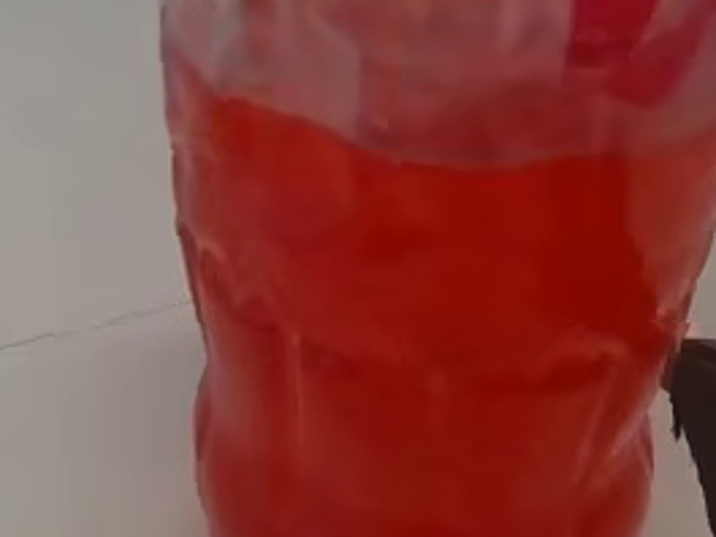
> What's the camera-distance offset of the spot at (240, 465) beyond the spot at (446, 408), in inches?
0.9
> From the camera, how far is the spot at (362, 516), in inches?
5.1
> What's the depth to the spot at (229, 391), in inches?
5.2
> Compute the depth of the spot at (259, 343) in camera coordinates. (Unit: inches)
4.7
